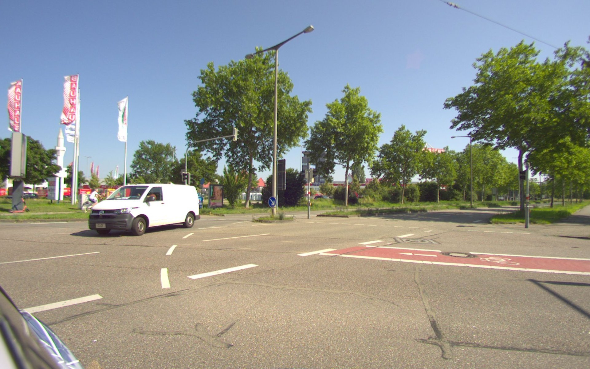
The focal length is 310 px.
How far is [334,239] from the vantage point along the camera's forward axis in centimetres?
1206

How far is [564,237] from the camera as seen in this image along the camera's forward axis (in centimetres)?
1386

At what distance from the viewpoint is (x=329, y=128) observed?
3493 cm

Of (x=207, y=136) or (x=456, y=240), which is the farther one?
(x=207, y=136)

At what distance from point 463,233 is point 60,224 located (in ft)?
68.8

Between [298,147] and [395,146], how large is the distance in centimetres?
2234

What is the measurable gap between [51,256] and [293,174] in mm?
34872

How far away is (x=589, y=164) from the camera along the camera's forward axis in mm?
32126

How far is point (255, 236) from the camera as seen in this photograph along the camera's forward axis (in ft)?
40.3

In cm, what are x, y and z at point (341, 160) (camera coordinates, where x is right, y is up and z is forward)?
(638, 277, 3807)

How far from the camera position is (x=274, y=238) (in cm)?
1204

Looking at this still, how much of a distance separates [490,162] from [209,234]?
81.8m

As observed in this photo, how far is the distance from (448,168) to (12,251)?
2364 inches

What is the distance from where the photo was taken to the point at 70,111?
27.6 m

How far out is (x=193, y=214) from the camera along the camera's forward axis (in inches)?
559

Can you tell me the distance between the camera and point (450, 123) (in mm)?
25814

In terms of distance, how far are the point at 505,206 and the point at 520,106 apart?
42.4m

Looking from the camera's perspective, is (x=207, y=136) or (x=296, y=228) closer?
(x=296, y=228)

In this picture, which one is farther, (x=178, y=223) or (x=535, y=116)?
(x=535, y=116)

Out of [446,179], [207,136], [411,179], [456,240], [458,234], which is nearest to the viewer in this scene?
[456,240]

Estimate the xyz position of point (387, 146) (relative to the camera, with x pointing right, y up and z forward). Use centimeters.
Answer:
(1496, 551, 4734)

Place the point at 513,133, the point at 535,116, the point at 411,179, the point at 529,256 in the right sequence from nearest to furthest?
the point at 529,256 < the point at 535,116 < the point at 513,133 < the point at 411,179

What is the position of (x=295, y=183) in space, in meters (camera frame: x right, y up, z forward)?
(0.72, -0.01, 41.20)
